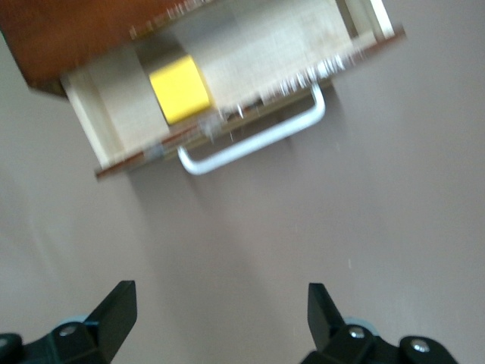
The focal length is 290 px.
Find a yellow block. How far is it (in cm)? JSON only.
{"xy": [180, 90], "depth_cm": 29.5}
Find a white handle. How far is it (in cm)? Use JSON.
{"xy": [308, 117], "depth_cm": 30.6}
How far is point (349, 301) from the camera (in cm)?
47.7
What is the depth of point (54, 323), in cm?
52.4
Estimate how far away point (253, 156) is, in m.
0.469
